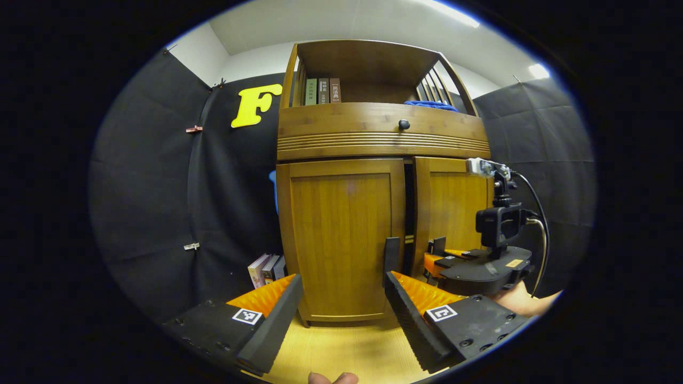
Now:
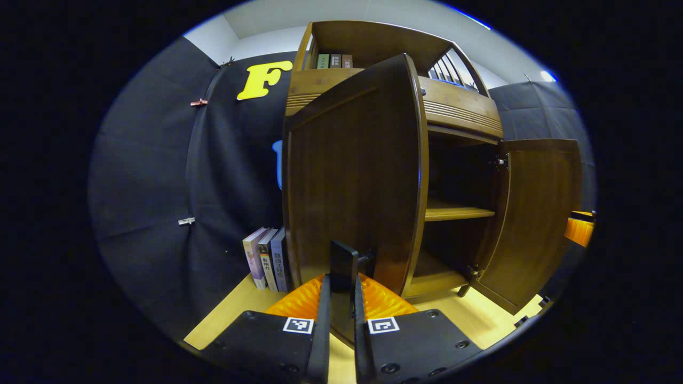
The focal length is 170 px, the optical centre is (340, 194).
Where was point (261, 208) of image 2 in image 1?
[262, 234]
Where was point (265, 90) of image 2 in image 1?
[258, 117]
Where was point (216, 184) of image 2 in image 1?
[217, 211]
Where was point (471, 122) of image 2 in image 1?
[457, 148]
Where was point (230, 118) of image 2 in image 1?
[226, 145]
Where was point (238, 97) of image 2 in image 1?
[232, 124]
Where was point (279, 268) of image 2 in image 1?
hidden
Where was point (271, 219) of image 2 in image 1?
[272, 245]
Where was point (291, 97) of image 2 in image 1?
[281, 138]
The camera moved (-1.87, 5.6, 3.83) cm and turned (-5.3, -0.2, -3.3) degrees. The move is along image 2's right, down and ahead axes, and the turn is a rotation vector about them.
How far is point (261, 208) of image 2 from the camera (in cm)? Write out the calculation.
Match in image 1: (262, 234)
Lens distortion: too large to triangulate
Depth by eye ≈ 78.3 cm
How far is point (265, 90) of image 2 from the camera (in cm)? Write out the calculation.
Match in image 1: (258, 117)
Lens distortion: too large to triangulate
Depth by eye ≈ 68.8 cm
